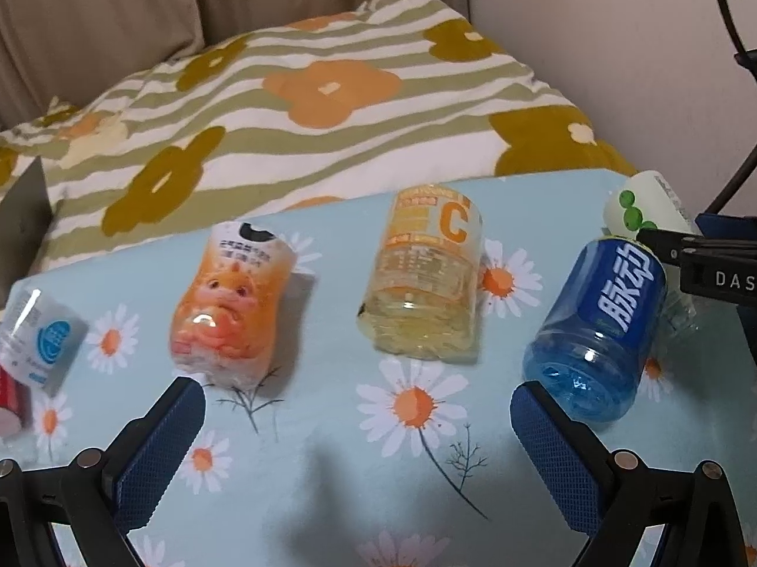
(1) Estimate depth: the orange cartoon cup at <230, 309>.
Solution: The range from the camera to the orange cartoon cup at <230, 309> is 17.0 cm.
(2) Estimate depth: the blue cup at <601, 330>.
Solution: The range from the camera to the blue cup at <601, 330> is 13.6 cm.
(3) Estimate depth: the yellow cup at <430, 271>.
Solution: The range from the camera to the yellow cup at <430, 271> is 16.6 cm.
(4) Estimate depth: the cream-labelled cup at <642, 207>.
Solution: The range from the camera to the cream-labelled cup at <642, 207> is 17.9 cm.
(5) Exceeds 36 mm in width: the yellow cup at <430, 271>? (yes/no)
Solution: Yes.
